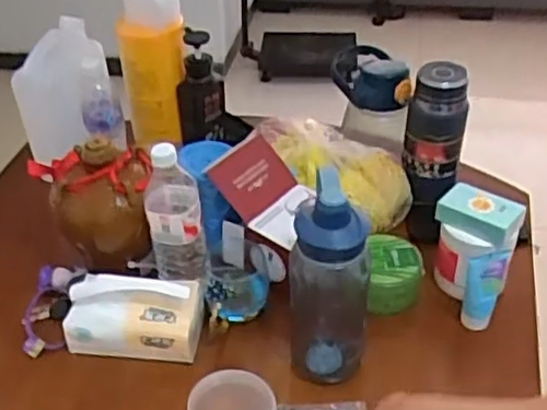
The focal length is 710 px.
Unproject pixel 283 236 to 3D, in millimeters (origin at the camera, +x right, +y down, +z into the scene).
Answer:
(13, 41, 910)

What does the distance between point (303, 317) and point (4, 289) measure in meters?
0.425

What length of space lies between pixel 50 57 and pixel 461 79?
58.8 cm

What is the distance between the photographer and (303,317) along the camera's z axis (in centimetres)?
92.1

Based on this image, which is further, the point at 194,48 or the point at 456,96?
the point at 194,48

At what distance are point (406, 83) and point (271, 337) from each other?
42.0 cm

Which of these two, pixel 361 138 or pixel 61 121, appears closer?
pixel 61 121

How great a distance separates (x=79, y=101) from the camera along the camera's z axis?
42.20 inches

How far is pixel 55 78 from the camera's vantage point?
104.5cm

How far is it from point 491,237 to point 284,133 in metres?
0.371

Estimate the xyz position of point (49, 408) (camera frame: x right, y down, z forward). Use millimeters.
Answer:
(-264, 241, 814)

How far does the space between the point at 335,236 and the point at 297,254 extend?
6.2 cm

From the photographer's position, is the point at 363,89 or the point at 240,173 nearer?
the point at 240,173

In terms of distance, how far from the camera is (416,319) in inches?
36.41

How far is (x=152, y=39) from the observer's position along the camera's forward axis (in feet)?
3.541

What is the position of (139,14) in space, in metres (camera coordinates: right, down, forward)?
(-0.198, -0.282, 1.043)

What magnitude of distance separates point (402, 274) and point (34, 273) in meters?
0.524

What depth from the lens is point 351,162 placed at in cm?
101.3

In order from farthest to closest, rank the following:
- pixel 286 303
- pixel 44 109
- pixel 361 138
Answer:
pixel 361 138, pixel 44 109, pixel 286 303

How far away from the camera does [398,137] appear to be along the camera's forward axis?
1.217m

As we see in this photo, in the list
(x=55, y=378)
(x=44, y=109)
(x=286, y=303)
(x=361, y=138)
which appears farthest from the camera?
(x=361, y=138)

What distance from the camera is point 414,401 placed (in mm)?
389

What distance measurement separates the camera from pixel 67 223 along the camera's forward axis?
34.90 inches
